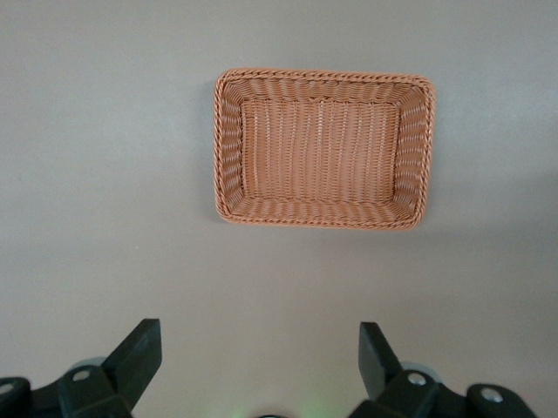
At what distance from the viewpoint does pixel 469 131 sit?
1.944ft

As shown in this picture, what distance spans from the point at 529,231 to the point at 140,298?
0.75m

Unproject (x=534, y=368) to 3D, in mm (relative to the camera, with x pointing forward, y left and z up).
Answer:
(670, -506, -312)

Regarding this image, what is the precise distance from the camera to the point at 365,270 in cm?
64.2

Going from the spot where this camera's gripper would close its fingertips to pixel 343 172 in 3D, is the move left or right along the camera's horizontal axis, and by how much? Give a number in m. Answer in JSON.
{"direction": "right", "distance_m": 0.120}

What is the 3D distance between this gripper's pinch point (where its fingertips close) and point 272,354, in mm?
560

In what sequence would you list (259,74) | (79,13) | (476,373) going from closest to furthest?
(259,74), (79,13), (476,373)

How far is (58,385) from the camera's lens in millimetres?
102

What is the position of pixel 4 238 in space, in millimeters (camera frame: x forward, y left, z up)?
(645, 534, -49)

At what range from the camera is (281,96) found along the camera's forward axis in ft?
1.88

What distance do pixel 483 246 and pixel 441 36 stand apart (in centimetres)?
38.2

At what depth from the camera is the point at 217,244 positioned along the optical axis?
64.0cm

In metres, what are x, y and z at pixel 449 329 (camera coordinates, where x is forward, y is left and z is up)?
(0.660, -0.330, -0.230)

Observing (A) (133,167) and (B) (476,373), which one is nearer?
(A) (133,167)

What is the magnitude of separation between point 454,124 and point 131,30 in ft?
1.92

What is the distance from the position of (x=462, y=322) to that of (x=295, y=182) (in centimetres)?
42.9

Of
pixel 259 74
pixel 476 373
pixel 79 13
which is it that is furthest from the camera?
pixel 476 373

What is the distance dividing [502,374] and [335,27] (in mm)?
739

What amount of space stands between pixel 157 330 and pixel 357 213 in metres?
0.48

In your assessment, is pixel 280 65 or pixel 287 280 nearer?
pixel 280 65

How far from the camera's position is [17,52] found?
0.58 meters

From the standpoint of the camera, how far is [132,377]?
0.12 m

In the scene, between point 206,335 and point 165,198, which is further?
point 206,335

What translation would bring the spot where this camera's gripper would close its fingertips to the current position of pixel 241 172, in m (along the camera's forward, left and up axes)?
(0.446, 0.063, 0.134)

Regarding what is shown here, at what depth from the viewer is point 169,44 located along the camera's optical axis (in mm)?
578

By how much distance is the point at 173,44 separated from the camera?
1.895 ft

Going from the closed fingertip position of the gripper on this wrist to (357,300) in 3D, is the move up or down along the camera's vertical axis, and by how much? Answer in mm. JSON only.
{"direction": "down", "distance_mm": 107}
